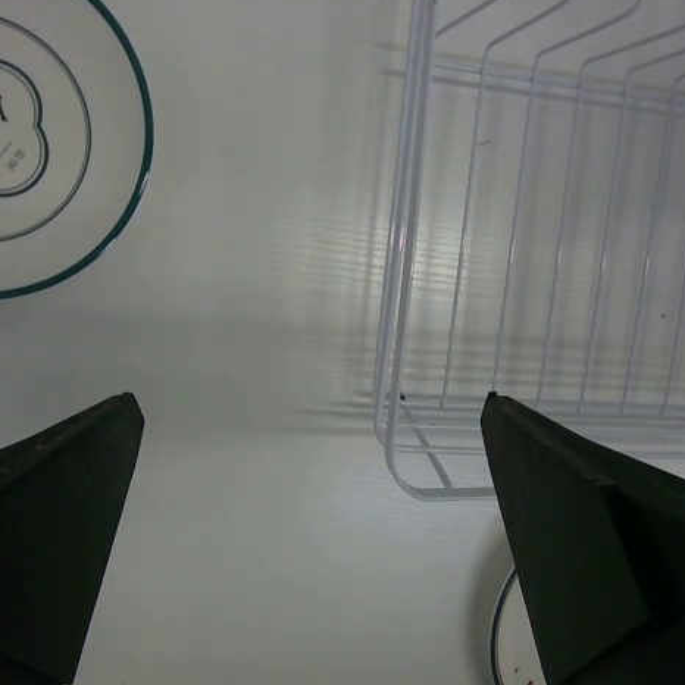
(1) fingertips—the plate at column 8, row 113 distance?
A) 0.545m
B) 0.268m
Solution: B
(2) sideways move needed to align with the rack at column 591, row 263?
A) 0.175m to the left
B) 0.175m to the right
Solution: B
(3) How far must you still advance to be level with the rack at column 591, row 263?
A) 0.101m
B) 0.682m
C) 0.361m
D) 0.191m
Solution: D
